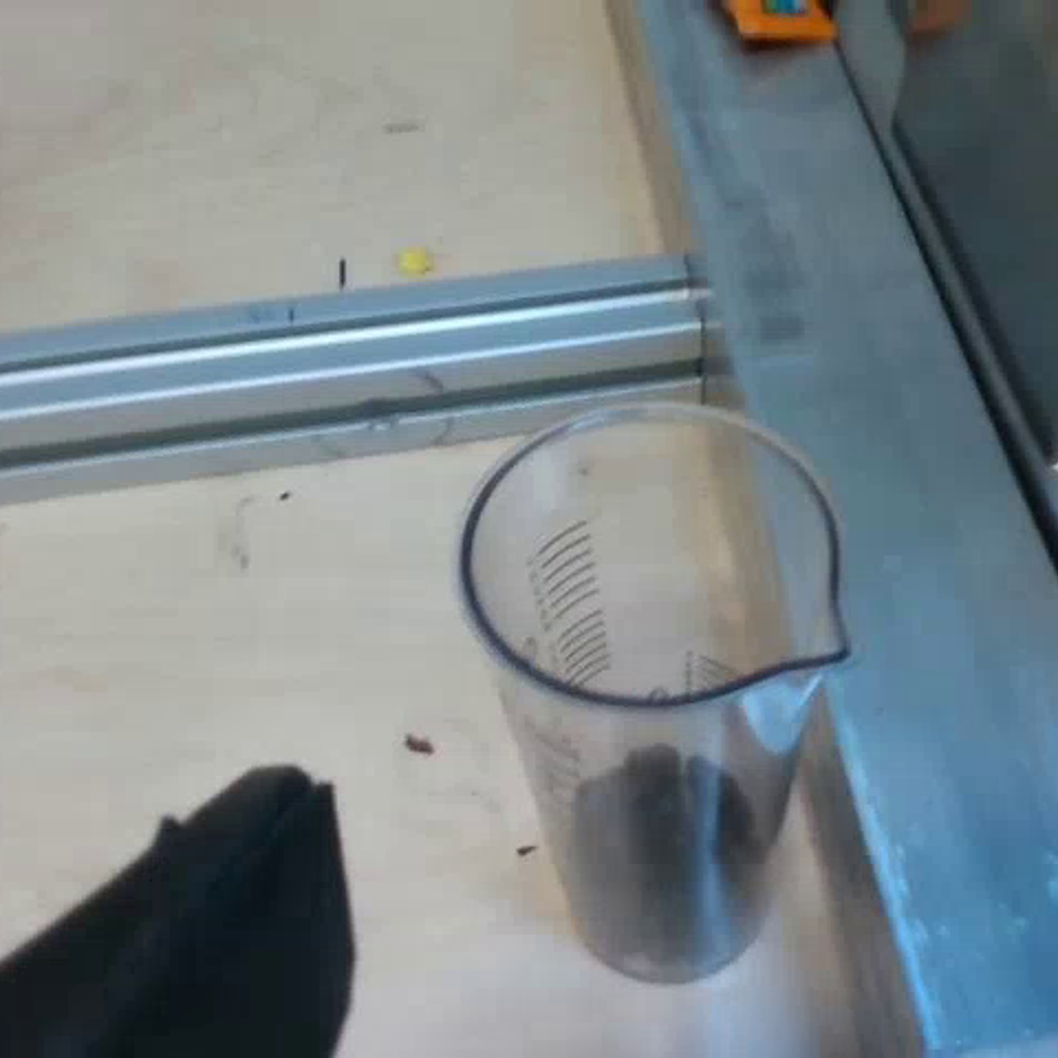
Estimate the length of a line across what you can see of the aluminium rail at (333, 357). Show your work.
Physical size ≈ 4.0 cm
Opposite edges: (326, 295), (346, 457)
Size in pixels = √((346 - 326)² + (457 - 295)²) = 163 px
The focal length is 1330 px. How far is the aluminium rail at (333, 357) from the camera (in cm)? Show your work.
Depth = focal length × physical size / size in pixels = 1330 × 4.0 / 163 = 32.6 cm
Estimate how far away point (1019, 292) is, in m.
0.278
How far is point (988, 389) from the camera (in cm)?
28.6
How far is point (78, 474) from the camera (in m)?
0.326
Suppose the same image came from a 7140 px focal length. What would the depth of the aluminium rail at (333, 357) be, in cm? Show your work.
Depth = focal length × physical size / size in pixels = 7140 × 4.0 / 163 = 175.2 cm
